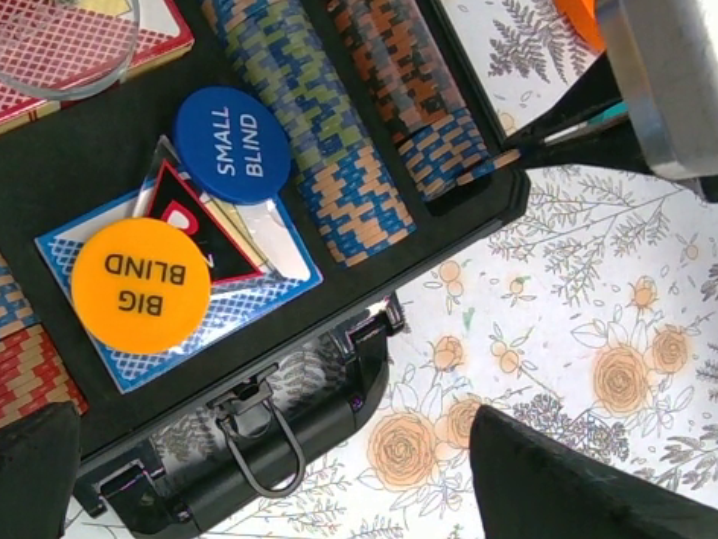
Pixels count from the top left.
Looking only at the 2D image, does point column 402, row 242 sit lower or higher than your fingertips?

higher

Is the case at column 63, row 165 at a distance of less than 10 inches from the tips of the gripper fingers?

yes

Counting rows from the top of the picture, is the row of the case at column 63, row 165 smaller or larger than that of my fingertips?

smaller

